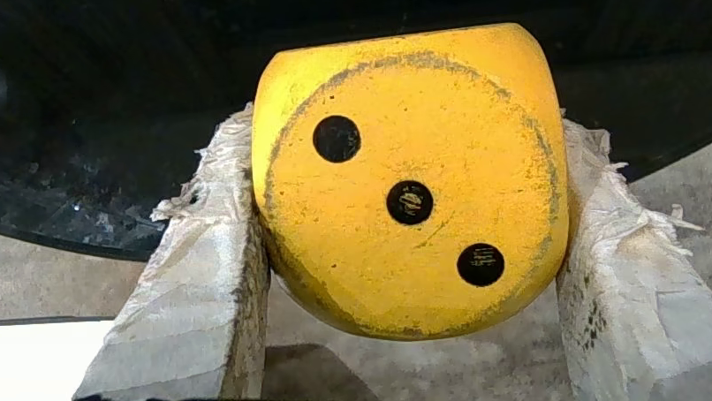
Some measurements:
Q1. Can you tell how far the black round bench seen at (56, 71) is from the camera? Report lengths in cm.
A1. Around 30.7 centimeters

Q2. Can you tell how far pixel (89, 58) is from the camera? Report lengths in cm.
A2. Around 30.7 centimeters

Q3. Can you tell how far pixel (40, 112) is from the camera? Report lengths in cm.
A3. Around 30.0 centimeters

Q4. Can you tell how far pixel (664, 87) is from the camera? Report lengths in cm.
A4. Around 26.9 centimeters

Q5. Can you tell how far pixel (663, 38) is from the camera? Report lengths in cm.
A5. Around 27.7 centimeters

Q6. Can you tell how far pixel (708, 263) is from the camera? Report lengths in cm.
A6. Around 64.3 centimeters

